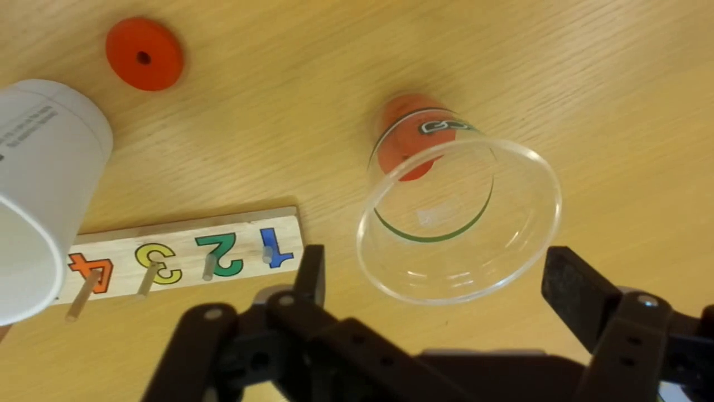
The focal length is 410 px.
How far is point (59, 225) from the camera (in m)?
0.170
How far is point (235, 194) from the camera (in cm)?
28.6
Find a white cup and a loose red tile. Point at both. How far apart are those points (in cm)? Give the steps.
White cup: at (61, 167), depth ≈ 18.6 cm
Loose red tile: at (145, 50), depth ≈ 21.5 cm
Gap across the image ≈ 6.8 cm
Depth gap = 21.5 - 18.6 = 2.9 cm
Total distance = √(gap across the image² + depth gap²) = √(6.8² + 2.9²) = 7.4 cm
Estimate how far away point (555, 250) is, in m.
0.152
